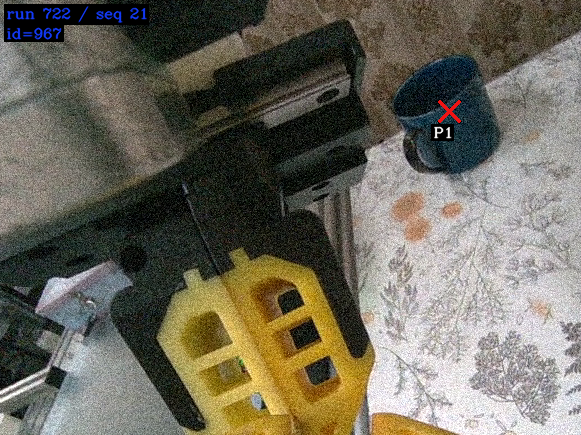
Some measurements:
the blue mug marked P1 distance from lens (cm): 40
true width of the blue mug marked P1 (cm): 9
